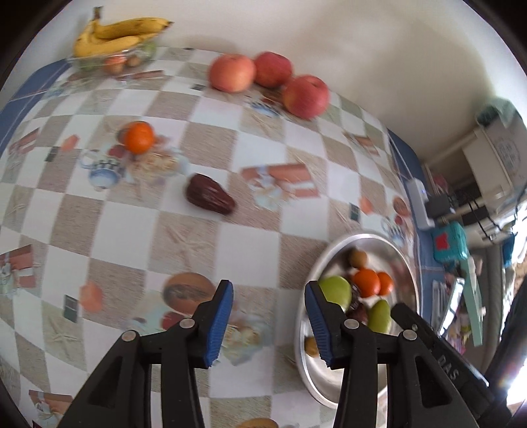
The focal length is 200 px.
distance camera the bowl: 0.195m.
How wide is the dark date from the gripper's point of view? 0.028m.
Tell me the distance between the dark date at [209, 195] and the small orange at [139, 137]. 0.107m.
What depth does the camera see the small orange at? 0.166m.
